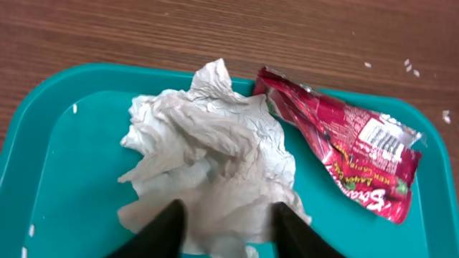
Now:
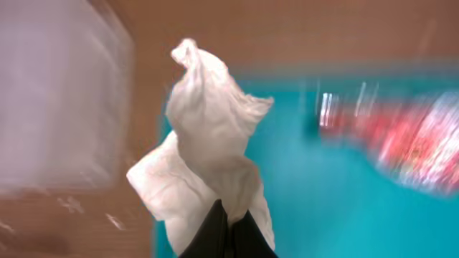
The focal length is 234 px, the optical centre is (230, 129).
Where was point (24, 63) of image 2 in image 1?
out of view
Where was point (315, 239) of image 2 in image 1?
out of view
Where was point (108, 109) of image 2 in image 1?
out of view
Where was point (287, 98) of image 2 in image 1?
hidden
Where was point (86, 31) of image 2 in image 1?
out of view
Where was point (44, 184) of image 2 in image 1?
out of view
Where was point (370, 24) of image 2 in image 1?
[312, 53]
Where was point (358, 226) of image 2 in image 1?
out of view
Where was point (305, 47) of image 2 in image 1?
[244, 66]
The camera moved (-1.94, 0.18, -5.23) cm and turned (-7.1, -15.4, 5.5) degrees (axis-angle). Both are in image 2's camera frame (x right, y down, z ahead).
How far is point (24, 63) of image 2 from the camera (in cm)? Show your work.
Match in image 1: out of view, so can't triangulate
Depth by eye ≈ 26.3 cm
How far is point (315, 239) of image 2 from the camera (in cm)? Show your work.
Match in image 1: out of view, so can't triangulate
Depth by eye ≈ 20.4 cm
